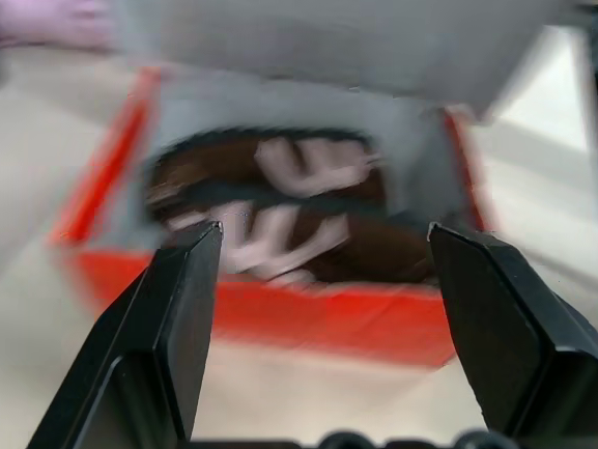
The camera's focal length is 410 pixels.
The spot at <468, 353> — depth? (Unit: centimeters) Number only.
8.2

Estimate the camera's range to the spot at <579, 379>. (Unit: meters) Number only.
0.061

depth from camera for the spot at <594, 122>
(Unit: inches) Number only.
16.0

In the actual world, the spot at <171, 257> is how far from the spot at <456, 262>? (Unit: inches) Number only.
2.3

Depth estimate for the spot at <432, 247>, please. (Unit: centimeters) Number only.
10.4

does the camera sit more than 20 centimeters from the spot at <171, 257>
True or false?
False

